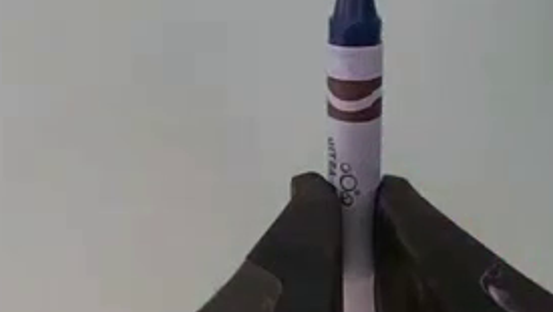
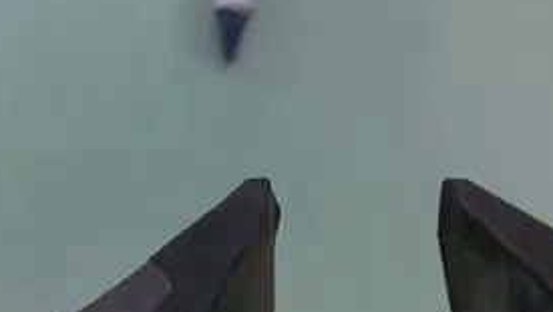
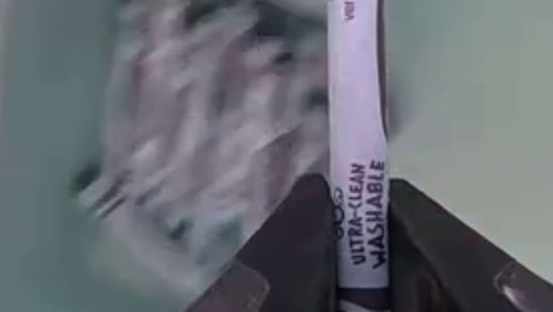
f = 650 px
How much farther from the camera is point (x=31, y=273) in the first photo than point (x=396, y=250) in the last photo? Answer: 21.8 cm.
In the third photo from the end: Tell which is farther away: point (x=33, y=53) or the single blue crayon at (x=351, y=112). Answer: Point (x=33, y=53).
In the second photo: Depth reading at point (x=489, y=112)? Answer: 15.0 cm.
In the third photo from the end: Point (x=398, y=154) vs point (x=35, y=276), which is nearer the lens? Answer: Point (x=398, y=154).
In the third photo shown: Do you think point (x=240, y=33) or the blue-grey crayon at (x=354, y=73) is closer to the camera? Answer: The blue-grey crayon at (x=354, y=73).
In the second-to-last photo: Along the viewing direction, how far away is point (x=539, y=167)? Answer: 15.4 cm.
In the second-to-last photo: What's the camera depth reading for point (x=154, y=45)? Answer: 13.5 cm.
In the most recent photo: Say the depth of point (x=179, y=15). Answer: 19.8 cm.
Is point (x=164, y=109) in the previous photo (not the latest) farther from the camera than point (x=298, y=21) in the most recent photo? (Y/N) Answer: N.
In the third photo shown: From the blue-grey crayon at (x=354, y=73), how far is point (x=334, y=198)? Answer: 1.8 cm.
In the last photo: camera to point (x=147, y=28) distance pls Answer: 20.4 cm.
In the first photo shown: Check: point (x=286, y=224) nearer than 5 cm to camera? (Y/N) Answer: N.
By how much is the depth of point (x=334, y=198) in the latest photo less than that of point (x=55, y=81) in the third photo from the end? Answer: 15.5 cm.
